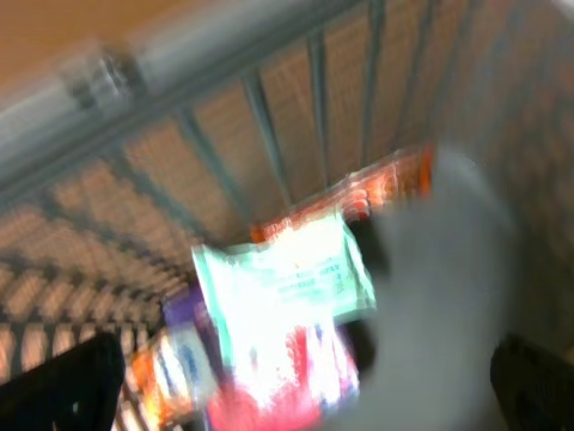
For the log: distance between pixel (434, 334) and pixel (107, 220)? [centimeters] Somewhere around 28 centimeters.
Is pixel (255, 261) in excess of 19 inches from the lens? no
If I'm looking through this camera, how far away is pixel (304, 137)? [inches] Depth: 10 inches.
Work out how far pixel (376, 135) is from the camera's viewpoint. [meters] 0.31 meters from the camera.
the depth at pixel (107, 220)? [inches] I'd say 8 inches.
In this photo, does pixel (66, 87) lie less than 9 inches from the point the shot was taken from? yes
